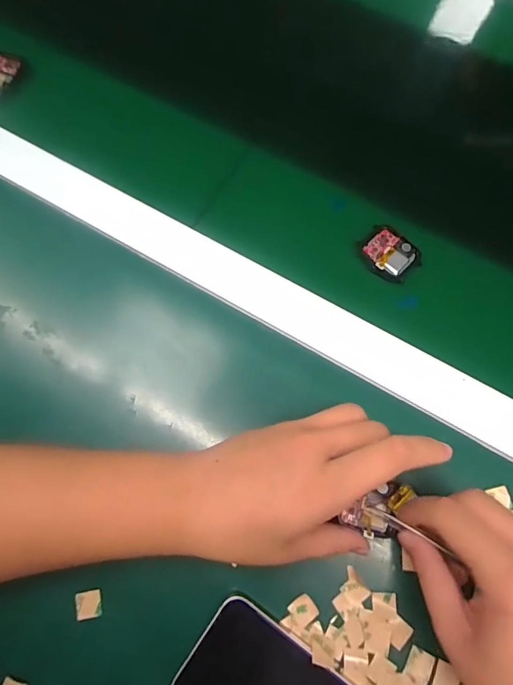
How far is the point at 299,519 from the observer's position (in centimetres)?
22.1

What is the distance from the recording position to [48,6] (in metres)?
0.524

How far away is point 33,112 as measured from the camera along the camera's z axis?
40.5 centimetres

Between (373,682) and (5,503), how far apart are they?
245 mm

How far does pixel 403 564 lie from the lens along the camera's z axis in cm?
27.9

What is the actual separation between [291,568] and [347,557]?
0.125 feet

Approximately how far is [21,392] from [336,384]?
0.756 meters

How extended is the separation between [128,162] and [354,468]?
46.1 cm

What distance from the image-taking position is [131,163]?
518mm

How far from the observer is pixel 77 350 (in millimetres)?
1103

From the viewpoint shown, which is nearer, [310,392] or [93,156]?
[93,156]

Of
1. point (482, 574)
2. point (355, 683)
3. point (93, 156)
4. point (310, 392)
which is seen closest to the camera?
point (482, 574)

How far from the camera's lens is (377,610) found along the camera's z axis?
27.1 cm

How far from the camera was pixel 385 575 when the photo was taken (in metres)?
0.276

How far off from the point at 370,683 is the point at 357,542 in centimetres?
8.3

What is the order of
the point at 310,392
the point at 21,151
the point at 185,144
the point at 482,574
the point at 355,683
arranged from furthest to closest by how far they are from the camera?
the point at 310,392 → the point at 21,151 → the point at 185,144 → the point at 355,683 → the point at 482,574

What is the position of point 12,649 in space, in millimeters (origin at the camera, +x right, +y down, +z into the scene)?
(-154, 194, 266)

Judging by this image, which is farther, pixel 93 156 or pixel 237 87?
pixel 237 87

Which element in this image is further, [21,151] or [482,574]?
[21,151]

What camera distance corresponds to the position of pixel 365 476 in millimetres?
219

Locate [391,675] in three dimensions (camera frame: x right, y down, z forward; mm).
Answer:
(84, 207, 262)

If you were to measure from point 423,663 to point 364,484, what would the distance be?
0.143 meters

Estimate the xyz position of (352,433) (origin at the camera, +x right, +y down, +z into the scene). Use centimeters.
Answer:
(5.5, 5.2, 24.2)
